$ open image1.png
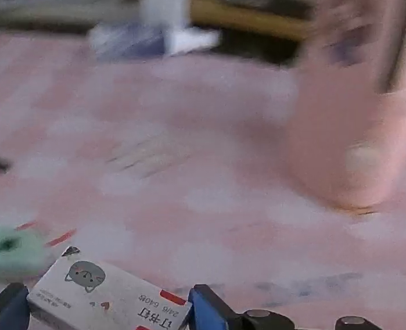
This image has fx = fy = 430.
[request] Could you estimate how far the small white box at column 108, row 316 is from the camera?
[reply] approximately 5.0 inches
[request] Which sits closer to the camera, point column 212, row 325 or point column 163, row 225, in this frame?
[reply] point column 212, row 325
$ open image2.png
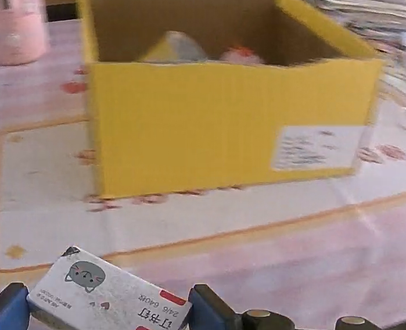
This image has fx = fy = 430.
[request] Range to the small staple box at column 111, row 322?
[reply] approximately 4.8 inches
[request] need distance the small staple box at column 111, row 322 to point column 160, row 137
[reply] approximately 8.1 inches
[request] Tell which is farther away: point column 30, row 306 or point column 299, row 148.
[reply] point column 299, row 148
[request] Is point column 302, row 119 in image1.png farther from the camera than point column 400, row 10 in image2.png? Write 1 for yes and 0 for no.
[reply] 0
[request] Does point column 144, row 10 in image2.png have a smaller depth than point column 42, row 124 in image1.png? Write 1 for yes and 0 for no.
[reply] 0
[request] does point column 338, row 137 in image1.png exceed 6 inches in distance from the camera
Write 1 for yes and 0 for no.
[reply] 1
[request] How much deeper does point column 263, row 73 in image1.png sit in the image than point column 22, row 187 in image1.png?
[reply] approximately 6.4 inches
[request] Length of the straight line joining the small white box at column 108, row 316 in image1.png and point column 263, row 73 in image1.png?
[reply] approximately 12.5 inches
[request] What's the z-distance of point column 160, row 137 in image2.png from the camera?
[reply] approximately 12.5 inches
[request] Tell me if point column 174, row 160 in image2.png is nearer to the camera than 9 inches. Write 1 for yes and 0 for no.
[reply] 0
